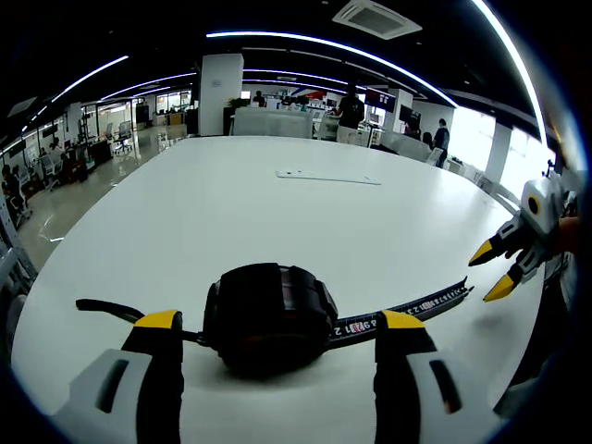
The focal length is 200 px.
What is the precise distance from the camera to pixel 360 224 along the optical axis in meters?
0.318

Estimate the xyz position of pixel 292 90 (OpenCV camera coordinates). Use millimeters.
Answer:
(181, -4313, 5219)

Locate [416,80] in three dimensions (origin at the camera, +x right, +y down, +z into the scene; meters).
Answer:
(3.686, -4.109, 3.455)

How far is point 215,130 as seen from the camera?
14.504ft

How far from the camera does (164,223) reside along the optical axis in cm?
26.5

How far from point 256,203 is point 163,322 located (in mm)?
277

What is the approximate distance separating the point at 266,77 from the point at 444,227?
659.2 cm

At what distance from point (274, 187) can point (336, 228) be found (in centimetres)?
16.9

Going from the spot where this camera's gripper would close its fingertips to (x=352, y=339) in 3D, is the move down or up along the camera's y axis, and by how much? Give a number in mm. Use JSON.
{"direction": "down", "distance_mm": 45}

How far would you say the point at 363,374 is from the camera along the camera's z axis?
0.399ft

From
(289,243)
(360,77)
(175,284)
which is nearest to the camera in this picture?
(175,284)

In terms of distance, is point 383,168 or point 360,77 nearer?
point 383,168

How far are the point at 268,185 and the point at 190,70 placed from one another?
6263 millimetres

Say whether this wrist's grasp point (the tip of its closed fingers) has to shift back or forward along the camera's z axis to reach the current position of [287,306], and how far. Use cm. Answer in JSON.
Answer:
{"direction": "back", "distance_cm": 2.4}

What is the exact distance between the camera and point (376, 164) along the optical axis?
27.98 inches

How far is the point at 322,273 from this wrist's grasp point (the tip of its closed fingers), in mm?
111

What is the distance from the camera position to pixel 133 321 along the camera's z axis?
0.427 ft

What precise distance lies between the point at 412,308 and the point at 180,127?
19.938 feet

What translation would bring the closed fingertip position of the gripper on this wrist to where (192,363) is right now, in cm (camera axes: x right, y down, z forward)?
(-8.1, 5.6, 0.2)

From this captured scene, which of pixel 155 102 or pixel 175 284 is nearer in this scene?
pixel 175 284

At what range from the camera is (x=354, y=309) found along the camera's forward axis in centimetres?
18.0

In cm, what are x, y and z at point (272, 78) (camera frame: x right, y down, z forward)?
(-46.5, -463.1, 492.1)

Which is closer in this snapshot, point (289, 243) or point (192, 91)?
point (289, 243)

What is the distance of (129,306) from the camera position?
0.143 metres

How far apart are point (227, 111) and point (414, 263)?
487.6cm

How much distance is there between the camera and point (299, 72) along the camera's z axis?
4.706 metres

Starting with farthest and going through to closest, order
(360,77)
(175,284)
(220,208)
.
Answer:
1. (360,77)
2. (220,208)
3. (175,284)
